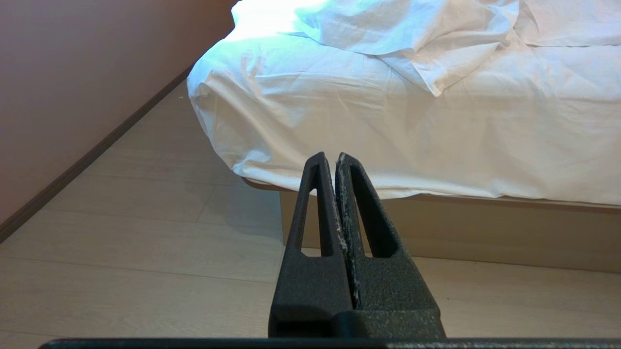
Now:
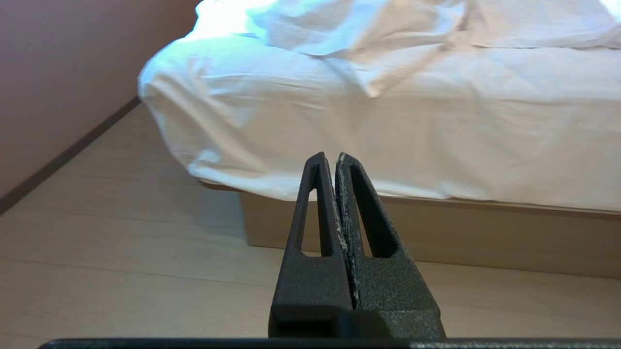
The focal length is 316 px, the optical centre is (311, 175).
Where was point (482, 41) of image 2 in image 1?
[534, 40]
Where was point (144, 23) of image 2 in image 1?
[162, 23]
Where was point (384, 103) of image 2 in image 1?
[443, 103]
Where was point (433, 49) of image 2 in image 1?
[492, 48]
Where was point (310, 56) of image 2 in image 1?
[367, 55]
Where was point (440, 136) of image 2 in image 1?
[497, 135]
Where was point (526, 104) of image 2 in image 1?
[587, 103]
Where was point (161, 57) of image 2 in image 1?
[213, 57]
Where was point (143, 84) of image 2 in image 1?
[195, 84]
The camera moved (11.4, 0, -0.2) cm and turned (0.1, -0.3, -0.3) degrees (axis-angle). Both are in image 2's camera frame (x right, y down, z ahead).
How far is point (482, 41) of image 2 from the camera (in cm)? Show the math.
In image 1: (534, 40)
Lens distortion: small
With the camera's turn undone = (534, 40) rotated by (-0.1, 0.3, 0.3) degrees = (537, 41)
Disparity in x = 537 - 482 = 55 px
Pixels from centre = 537 - 311 = 226 px
Depth = (focal length * move right - pixels from centre * move ahead) / disparity = (316 * 11.4 - 226 * (-0.2)) / 55 = (3602.4 - (-45.2)) / 55 = 3647.6 / 55 = 66.3 cm
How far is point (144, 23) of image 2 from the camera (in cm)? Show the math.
In image 1: (162, 23)
Lens distortion: small
With the camera's turn undone = (162, 23) rotated by (-0.1, 0.3, 0.3) degrees = (165, 23)
Disparity in x = 165 - 144 = 21 px
Pixels from centre = 165 - 311 = -146 px
Depth = (focal length * move right - pixels from centre * move ahead) / disparity = (316 * 11.4 - (-146) * (-0.2)) / 21 = (3602.4 - 29.2) / 21 = 3573.2 / 21 = 170.2 cm
